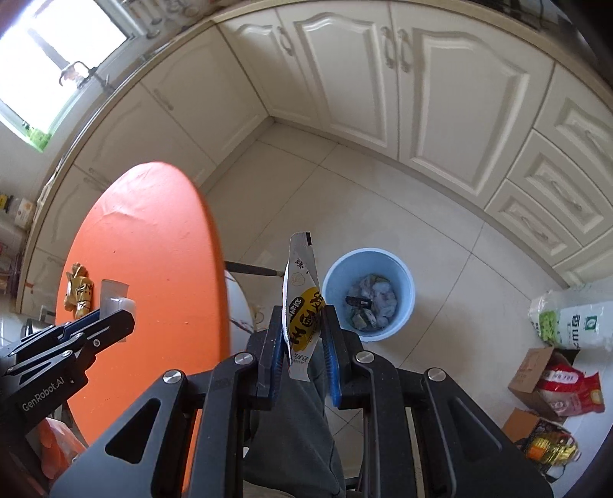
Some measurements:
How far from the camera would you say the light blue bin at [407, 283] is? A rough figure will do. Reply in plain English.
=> From the look of it, the light blue bin at [407, 283] is 557 mm from the camera.
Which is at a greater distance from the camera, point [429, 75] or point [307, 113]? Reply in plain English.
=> Of point [429, 75] and point [307, 113], the camera is farther from point [307, 113].
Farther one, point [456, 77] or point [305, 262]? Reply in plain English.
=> In terms of distance to the camera, between point [456, 77] and point [305, 262] the larger belongs to point [456, 77].
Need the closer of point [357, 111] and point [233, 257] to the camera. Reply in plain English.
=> Comparing point [357, 111] and point [233, 257], the smaller distance from the camera belongs to point [357, 111].
